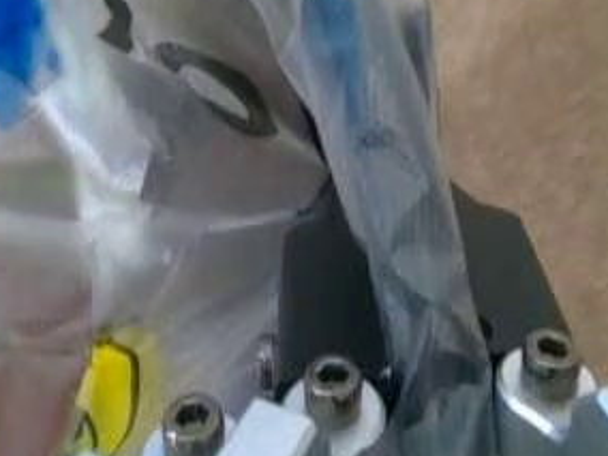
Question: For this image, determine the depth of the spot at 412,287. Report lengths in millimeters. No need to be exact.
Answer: 100 millimeters

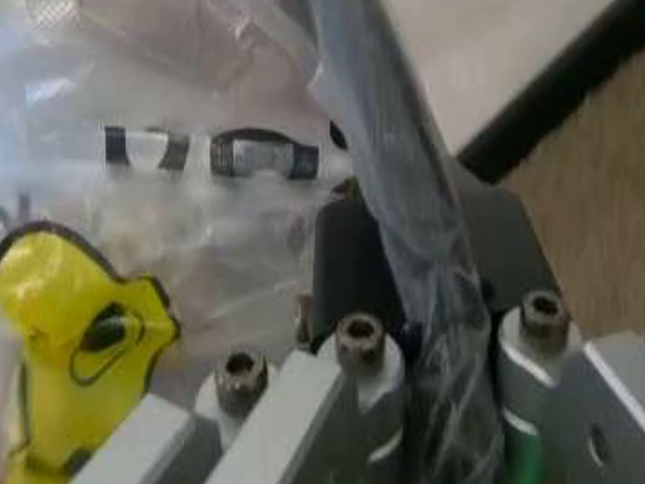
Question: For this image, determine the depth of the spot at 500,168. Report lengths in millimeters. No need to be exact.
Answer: 522 millimeters

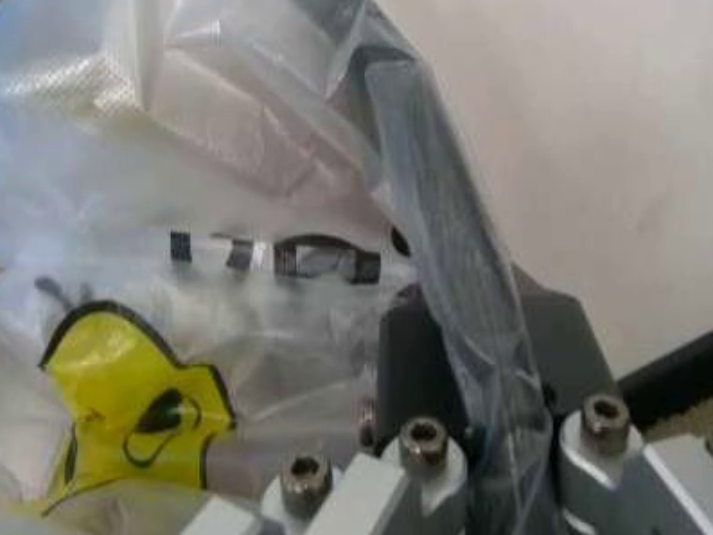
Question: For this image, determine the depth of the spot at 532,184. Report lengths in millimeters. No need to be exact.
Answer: 408 millimeters

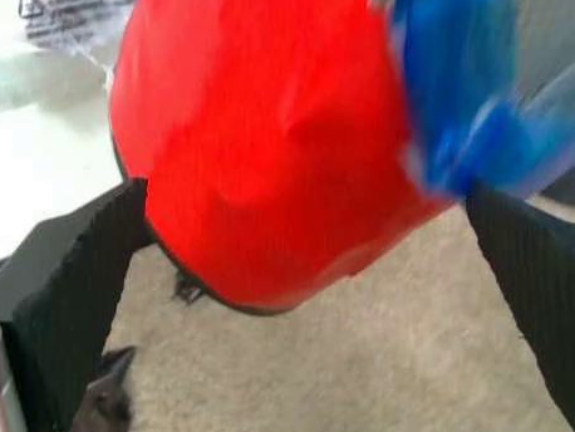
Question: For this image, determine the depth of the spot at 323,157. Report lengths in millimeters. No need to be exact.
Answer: 138 millimeters

